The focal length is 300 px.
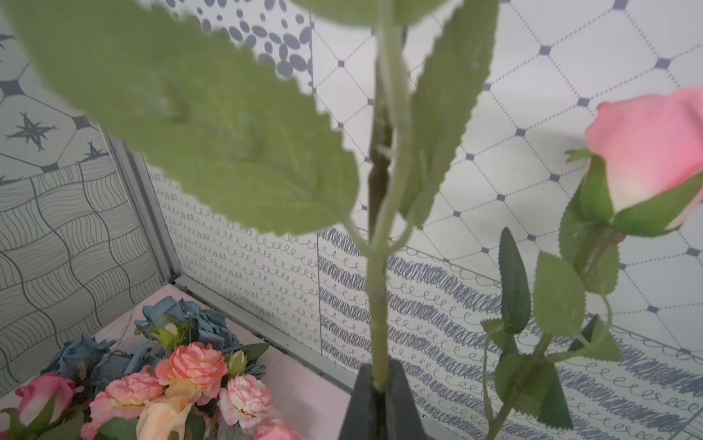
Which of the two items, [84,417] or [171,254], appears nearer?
[84,417]

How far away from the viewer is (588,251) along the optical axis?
13.7 cm

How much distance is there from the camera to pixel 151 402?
1.116 feet

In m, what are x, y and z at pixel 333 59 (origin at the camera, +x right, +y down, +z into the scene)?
(-0.016, -0.146, 0.288)

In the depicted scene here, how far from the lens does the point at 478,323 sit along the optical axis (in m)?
0.333

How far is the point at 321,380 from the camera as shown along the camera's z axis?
1.611 ft

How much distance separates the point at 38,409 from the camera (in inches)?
14.59

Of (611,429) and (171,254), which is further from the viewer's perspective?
(171,254)

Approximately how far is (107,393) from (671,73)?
562mm

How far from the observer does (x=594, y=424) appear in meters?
0.311

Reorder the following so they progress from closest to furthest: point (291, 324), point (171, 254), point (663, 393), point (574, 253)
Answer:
point (574, 253) → point (663, 393) → point (291, 324) → point (171, 254)

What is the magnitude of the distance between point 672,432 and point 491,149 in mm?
308

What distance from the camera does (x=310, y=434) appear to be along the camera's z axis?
1.416ft

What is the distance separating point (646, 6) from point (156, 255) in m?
0.776

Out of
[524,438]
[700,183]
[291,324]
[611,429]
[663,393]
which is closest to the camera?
[700,183]

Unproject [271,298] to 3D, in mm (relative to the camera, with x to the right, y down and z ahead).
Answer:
(-137, 126, 546)

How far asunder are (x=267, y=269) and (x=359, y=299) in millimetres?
175

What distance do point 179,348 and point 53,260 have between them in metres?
0.317

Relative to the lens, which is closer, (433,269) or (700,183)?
(700,183)

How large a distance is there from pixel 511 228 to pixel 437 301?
0.125m

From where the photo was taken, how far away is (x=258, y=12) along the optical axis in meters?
0.310

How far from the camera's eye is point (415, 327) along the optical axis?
38.8 cm

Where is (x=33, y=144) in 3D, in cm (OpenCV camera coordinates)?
(-45.3, -10.2, 46.5)
